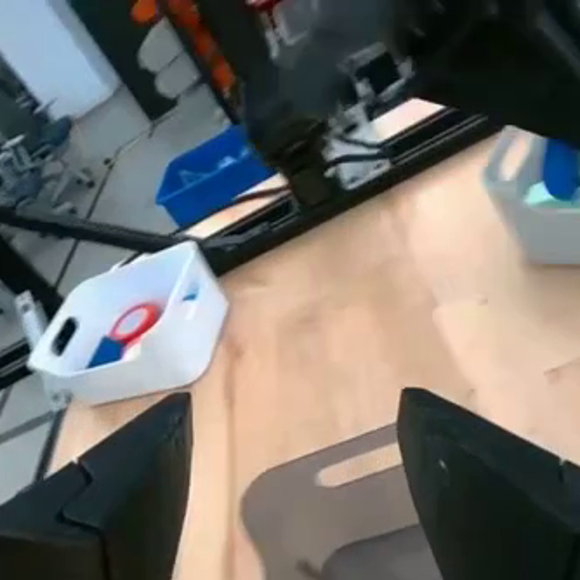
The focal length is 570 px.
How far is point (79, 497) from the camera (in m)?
0.064
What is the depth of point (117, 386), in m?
0.589
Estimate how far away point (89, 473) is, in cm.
7.0
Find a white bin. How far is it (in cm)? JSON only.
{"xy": [112, 382], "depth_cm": 58.7}
